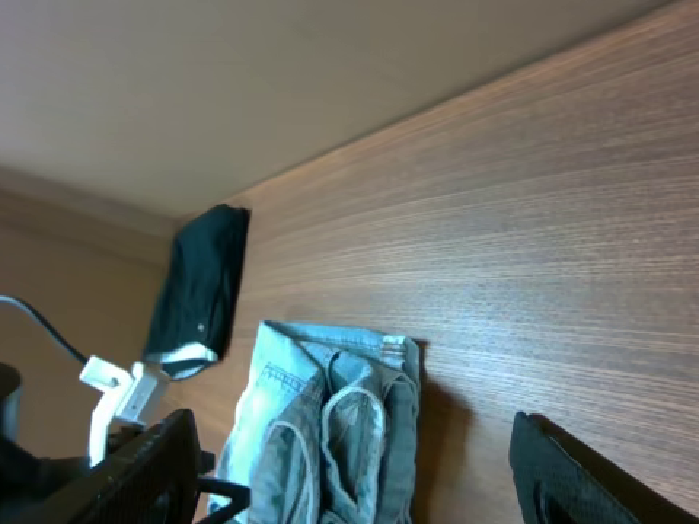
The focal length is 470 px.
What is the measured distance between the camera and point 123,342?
1030mm

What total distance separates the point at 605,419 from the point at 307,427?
0.209 m

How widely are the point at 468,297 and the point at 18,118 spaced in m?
0.639

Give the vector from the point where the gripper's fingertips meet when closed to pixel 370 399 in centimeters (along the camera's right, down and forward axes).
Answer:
(1.3, 7.1, 26.7)

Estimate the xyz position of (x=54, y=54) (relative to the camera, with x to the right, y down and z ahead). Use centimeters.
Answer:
(-28.6, -20.1, 46.3)

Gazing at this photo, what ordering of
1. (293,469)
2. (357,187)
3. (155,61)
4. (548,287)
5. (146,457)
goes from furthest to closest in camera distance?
(357,187), (155,61), (293,469), (548,287), (146,457)

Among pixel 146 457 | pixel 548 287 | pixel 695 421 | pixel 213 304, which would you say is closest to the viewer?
pixel 146 457

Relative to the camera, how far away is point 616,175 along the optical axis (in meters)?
0.295

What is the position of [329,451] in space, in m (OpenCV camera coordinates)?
(-0.015, 0.147, 0.366)

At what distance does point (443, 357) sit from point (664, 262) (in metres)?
0.171

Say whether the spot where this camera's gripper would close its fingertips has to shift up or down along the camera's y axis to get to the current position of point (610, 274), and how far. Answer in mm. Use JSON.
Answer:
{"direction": "up", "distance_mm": 27}

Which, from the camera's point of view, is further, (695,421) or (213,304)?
(213,304)

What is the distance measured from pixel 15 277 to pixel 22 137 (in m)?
0.348

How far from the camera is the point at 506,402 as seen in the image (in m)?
0.320

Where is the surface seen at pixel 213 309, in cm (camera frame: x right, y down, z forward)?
(-20.3, 7.1, 71.3)

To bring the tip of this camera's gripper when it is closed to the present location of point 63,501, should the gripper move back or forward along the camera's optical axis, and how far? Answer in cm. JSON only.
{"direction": "back", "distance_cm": 3.4}

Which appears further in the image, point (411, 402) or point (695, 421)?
point (411, 402)

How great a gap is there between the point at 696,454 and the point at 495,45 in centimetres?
30.3

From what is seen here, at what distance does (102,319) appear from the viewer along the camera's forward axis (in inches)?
39.79

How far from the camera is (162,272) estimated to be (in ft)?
3.574

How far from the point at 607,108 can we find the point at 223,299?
56.7 centimetres

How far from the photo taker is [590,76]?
327 millimetres

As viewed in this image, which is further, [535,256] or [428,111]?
[428,111]

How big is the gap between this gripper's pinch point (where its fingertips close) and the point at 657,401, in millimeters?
227

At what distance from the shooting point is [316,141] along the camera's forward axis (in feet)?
1.904

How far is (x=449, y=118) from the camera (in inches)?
17.20

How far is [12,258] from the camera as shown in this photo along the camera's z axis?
92.9cm
